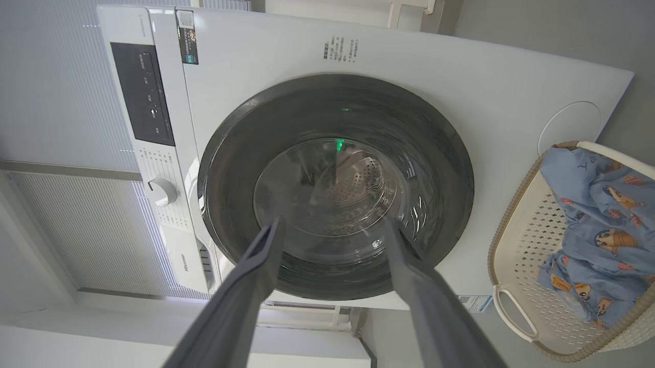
(1) From the camera's viewpoint, is the point at (268,134) closer in than the point at (504,196)? Return a boolean.
Solution: true
(2) Which lies at a shorter distance from the camera: the point at (582,53) or the point at (323,100)?
Solution: the point at (323,100)
(3) What's the range from the camera to the point at (427,142)? A rough figure will do.
Solution: 34 centimeters
(4) How far off is the point at (383,213) from whoever took this picture? A rough figure will do.
Solution: 49 centimeters
(5) i need the depth for the point at (301,239)
A rough figure will do.
Solution: 52 centimeters
